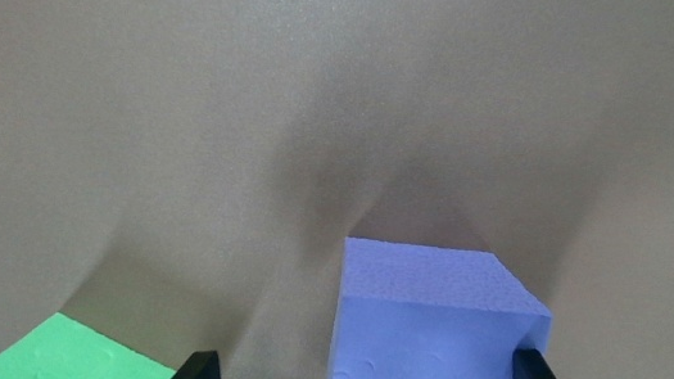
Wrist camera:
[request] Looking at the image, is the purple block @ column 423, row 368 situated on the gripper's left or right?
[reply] Right.
